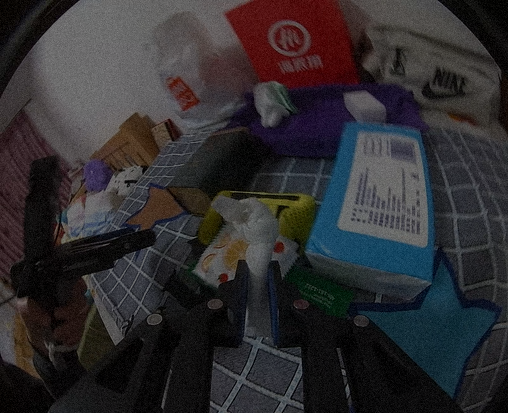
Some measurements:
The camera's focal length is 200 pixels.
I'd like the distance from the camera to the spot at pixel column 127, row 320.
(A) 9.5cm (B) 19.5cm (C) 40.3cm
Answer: (B) 19.5cm
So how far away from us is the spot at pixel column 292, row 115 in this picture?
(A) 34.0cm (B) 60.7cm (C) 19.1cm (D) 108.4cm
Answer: (A) 34.0cm
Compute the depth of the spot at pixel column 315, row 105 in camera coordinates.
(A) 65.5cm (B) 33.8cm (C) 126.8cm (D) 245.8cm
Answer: (B) 33.8cm
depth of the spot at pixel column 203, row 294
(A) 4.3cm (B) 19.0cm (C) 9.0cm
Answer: (B) 19.0cm
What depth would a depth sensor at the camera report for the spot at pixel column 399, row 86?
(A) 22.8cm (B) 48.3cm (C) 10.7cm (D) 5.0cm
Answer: (A) 22.8cm
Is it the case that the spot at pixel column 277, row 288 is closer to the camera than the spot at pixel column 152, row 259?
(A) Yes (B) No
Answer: (A) Yes
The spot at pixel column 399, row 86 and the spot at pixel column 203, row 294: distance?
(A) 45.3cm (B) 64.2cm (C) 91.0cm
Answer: (A) 45.3cm
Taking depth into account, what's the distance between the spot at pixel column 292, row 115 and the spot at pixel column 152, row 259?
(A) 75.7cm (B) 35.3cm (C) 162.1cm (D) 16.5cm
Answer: (B) 35.3cm
